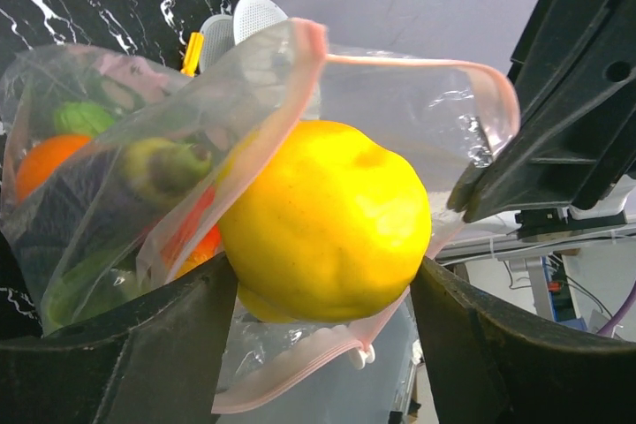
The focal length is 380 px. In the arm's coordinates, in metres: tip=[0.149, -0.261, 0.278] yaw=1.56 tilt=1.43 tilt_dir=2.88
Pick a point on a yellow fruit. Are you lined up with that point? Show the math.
Yellow fruit: pixel (327, 231)
Where the gripper would land if it went straight down: (8, 313)
Error right in the image ≈ -0.033 m (measured in the arm's xy plane; from this camera angle, the point appears right of the landing spot)
Error up in the image ≈ -0.002 m
Image right, in the arm's axes = (cos(yaw), sin(yaw)) = (cos(1.56), sin(1.56)) = (0.011, 1.000)
Image up, in the arm's axes = (-sin(yaw), cos(yaw)) = (-1.000, 0.011)
Move = error right × image right + error up × image up = -0.033 × (0.011, 1.000) + (-0.002) × (-1.000, 0.011) = (0.002, -0.033) m
New position = tip + move = (0.149, -0.261) + (0.002, -0.033) = (0.151, -0.294) m
Length of the move = √(0.002² + (-0.033)²) = 0.033 m
Lined up (within 0.02 m)? 0.033 ≥ 0.02, so no
